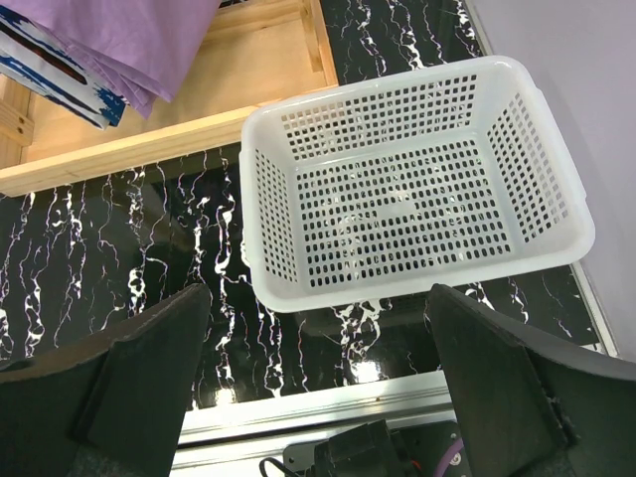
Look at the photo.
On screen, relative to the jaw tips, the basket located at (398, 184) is higher.
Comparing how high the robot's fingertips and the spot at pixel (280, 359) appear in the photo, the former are higher.
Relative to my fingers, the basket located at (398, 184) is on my right.
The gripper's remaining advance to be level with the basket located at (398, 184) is 32.4 cm.
